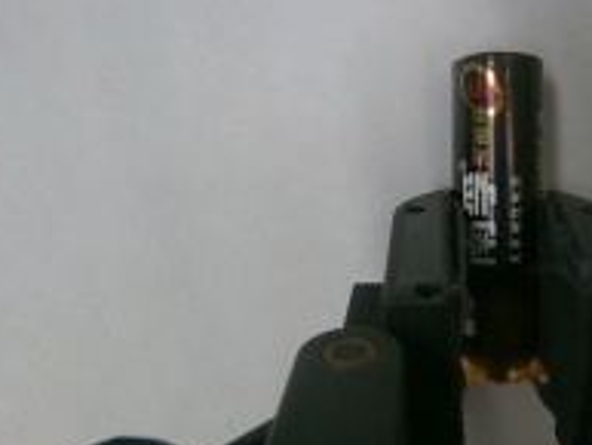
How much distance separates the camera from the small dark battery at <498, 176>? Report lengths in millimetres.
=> 86 mm
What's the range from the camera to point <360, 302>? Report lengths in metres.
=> 0.09 m
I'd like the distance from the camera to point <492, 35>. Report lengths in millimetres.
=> 108 mm
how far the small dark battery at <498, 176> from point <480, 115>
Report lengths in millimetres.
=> 9 mm
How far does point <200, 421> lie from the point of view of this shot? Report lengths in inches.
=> 5 in
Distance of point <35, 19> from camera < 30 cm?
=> Yes
